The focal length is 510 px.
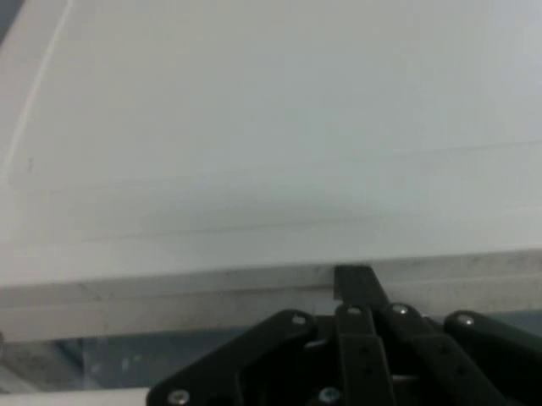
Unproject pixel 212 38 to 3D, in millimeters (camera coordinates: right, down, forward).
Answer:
(-32, -90, 282)

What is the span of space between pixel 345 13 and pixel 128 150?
136mm

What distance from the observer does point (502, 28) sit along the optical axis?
0.821 feet

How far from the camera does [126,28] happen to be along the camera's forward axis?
30.3cm

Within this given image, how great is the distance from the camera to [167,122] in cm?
25.3

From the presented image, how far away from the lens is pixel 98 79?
284 millimetres

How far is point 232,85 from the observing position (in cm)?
26.1

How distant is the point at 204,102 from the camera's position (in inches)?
10.12

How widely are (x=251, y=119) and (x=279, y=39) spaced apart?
5.7cm

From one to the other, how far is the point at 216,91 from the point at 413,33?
10.3 cm

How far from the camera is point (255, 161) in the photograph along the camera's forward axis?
0.739 ft

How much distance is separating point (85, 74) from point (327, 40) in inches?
5.30

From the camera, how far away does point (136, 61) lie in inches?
11.07

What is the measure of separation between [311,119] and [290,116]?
10 millimetres

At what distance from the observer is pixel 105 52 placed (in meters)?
0.29

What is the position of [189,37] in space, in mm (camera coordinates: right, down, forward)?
(-46, -92, 287)

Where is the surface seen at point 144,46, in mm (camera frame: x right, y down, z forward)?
(-71, -88, 289)

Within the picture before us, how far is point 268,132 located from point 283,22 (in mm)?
80
